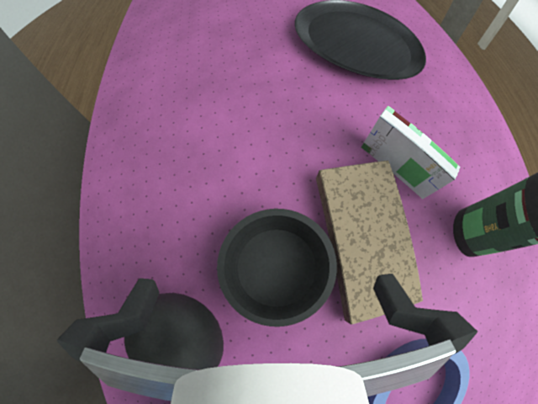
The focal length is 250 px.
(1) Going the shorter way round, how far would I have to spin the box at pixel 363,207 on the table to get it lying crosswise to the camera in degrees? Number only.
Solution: 81
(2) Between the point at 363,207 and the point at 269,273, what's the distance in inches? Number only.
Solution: 3
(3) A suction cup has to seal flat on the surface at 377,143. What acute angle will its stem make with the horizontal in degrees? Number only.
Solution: 0
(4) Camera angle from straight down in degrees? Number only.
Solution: 16
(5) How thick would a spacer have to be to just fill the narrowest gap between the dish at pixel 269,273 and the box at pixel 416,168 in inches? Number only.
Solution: 3
